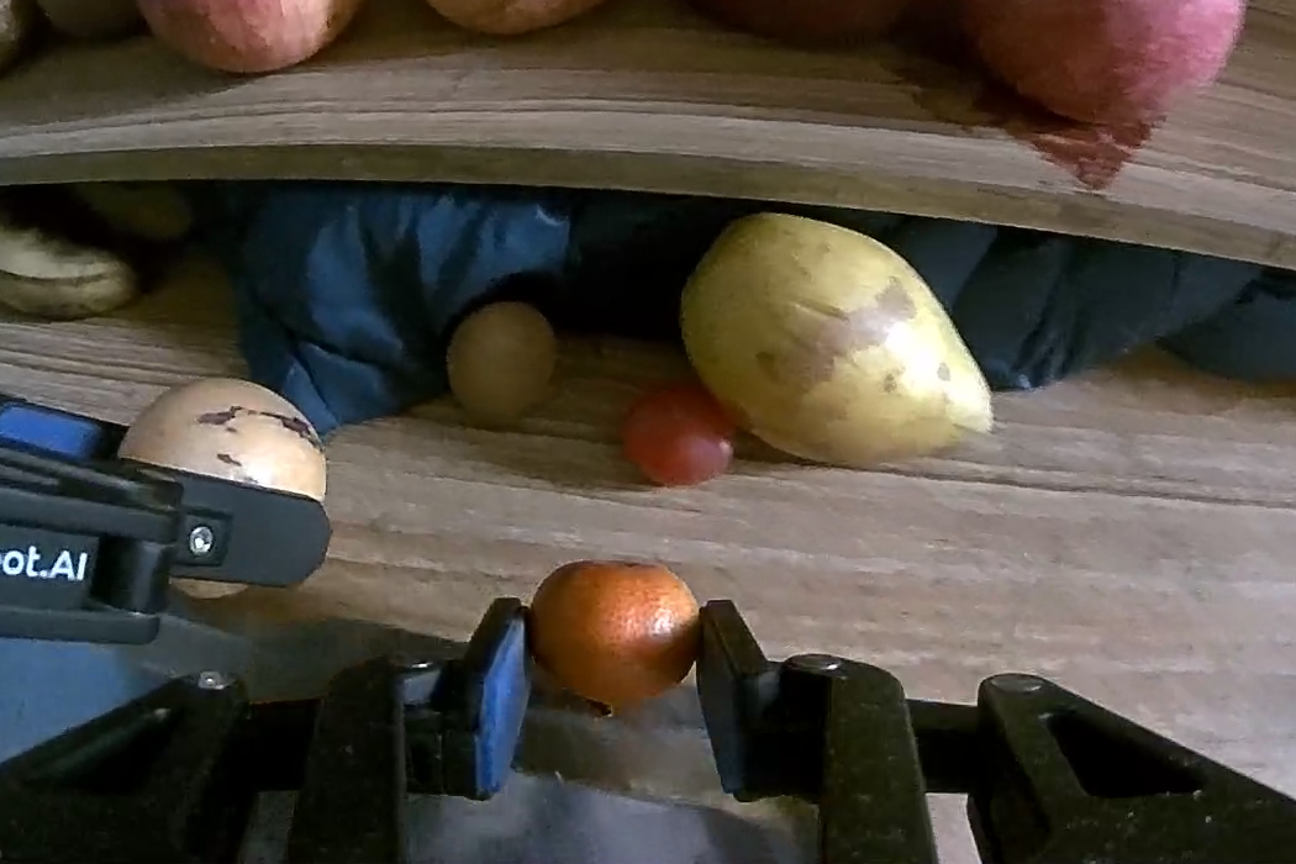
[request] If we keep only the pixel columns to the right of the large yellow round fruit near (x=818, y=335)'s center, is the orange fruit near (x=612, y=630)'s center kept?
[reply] no
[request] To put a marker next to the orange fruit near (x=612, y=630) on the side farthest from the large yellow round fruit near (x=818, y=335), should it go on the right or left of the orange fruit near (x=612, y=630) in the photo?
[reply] left
